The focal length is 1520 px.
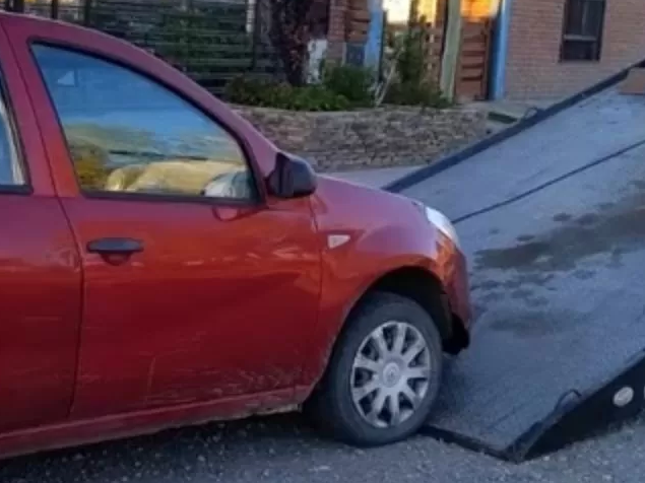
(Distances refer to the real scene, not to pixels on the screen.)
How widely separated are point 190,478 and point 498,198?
3.45 meters

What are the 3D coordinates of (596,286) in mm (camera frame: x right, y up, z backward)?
(1270, -212, -7102)

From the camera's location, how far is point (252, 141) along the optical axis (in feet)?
18.0

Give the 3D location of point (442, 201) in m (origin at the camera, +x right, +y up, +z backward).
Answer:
(0.67, 0.22, -8.54)

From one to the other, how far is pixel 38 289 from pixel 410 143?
12.5 meters

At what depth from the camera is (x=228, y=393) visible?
5.43 metres

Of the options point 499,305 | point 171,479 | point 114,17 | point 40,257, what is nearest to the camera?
point 40,257

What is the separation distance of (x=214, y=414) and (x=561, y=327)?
6.59ft

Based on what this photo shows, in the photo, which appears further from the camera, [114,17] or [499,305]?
[114,17]

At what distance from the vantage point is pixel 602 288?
23.2 feet

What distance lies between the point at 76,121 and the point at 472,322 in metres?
2.48

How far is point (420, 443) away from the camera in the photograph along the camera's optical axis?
6.07 metres

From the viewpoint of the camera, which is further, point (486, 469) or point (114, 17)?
point (114, 17)

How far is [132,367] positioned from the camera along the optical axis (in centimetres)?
503

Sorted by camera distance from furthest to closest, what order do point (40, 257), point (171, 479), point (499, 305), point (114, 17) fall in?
point (114, 17), point (499, 305), point (171, 479), point (40, 257)

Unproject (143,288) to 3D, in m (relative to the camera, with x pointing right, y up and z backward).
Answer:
(-0.59, -0.16, -4.98)

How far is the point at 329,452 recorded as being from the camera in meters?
5.91

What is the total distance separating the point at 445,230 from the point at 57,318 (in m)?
2.00

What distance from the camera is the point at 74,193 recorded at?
482 centimetres

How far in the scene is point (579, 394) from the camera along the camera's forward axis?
6.07m

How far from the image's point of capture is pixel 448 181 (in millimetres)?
8824

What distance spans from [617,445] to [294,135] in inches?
382
